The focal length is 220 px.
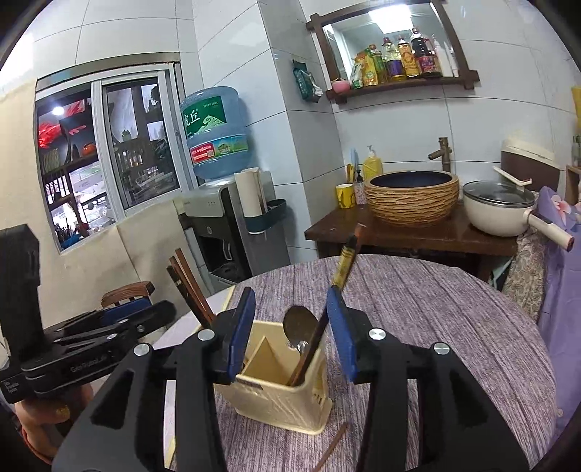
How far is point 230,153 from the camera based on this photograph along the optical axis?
0.807m

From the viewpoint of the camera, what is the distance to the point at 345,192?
1.012 meters

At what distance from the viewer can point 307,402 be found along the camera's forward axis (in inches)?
6.04

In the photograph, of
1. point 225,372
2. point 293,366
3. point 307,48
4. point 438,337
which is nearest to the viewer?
point 225,372

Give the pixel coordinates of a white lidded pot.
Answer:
[499, 210]

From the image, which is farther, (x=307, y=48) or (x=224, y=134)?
(x=307, y=48)

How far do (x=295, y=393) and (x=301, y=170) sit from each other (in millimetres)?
814

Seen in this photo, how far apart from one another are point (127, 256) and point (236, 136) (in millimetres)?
685

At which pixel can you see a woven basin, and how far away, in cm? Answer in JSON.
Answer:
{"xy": [411, 198], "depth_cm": 60.2}

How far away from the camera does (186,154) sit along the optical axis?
984 millimetres

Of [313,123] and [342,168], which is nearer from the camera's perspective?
[313,123]

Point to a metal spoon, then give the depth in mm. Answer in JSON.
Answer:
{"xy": [298, 327], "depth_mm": 192}

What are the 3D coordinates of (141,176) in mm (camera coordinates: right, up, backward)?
(-699, 278, -860)

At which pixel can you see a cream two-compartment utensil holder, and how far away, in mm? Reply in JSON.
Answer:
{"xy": [287, 393], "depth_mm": 142}

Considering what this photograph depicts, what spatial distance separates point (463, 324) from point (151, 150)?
4.219ft

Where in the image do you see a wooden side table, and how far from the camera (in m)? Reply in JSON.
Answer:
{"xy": [417, 236], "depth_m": 0.612}

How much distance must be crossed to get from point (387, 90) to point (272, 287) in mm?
992

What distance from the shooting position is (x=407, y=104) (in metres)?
0.794

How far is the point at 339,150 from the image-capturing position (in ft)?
3.562

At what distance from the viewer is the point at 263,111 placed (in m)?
0.822

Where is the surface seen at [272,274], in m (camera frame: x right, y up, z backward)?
(-0.049, -0.107, -0.605)

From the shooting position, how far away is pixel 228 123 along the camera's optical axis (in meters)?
0.773
